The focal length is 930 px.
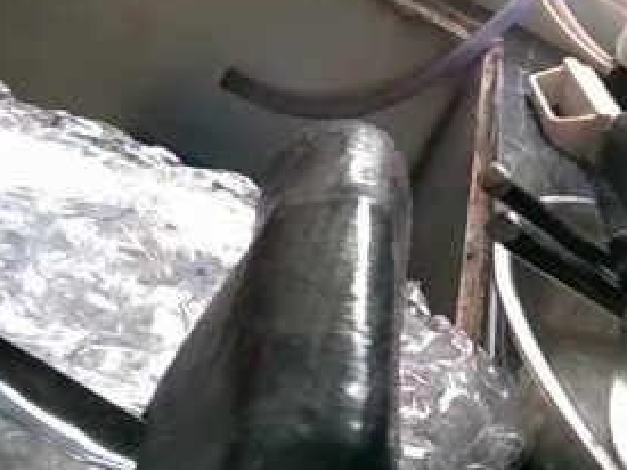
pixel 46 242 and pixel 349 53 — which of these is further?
pixel 349 53

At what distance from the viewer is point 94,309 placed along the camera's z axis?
0.140 metres

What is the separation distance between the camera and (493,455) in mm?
162

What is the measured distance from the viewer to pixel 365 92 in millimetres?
595

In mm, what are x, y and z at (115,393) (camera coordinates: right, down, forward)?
(-28, 22, 131)

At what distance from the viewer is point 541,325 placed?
0.651 feet

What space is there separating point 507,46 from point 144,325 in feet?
1.451

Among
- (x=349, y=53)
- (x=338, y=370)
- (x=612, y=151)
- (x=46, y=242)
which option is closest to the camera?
(x=338, y=370)

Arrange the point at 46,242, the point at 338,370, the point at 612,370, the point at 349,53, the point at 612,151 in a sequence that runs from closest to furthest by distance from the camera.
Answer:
1. the point at 338,370
2. the point at 612,151
3. the point at 46,242
4. the point at 612,370
5. the point at 349,53

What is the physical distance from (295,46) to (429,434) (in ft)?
1.531

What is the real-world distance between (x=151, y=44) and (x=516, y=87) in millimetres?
266

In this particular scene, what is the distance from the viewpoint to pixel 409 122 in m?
0.592

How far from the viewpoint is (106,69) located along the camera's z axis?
24.64 inches

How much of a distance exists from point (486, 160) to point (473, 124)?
0.222ft

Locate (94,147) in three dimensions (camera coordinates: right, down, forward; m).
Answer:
(-0.041, -0.017, 0.169)

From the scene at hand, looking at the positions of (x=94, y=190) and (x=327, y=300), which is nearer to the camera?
(x=327, y=300)

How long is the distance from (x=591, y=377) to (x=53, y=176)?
4.65 inches

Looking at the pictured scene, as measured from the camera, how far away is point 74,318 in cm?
13.7

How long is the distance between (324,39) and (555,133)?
0.222 metres

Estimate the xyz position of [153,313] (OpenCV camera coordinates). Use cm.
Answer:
(-2.5, 1.2, 14.3)

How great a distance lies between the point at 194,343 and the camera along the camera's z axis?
70 mm

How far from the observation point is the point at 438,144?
0.509 metres

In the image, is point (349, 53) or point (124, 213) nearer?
point (124, 213)
